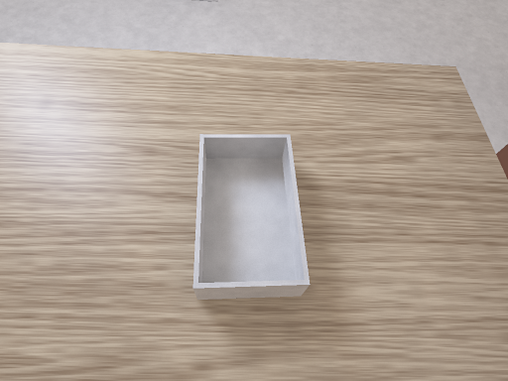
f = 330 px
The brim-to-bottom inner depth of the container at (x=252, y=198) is 36 mm.
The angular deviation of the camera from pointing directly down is 31°.
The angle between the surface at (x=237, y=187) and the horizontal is 0°.
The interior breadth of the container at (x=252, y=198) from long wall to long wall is 83 mm.
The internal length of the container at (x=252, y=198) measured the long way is 144 mm.
